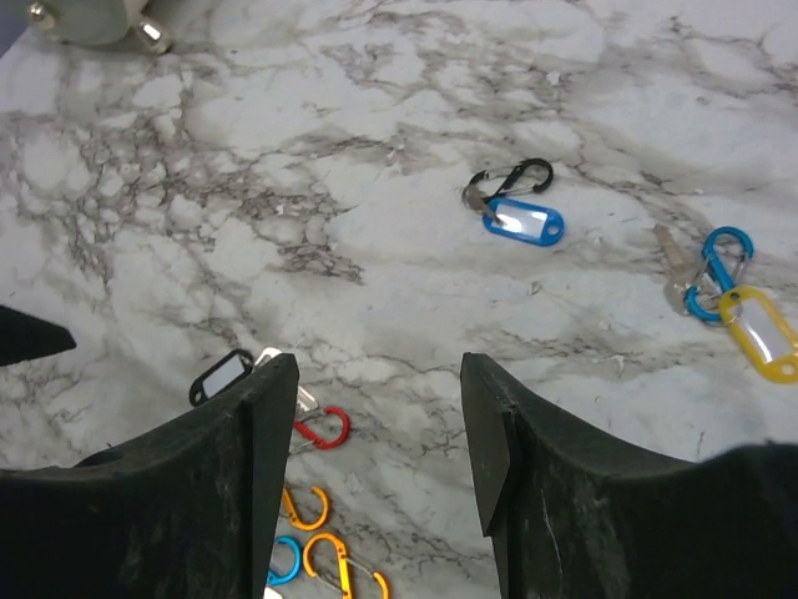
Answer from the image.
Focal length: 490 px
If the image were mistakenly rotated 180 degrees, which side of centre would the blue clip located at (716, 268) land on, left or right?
Left.
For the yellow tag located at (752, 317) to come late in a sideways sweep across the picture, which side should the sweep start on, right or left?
Left.
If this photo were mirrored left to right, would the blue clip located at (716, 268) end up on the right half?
No.
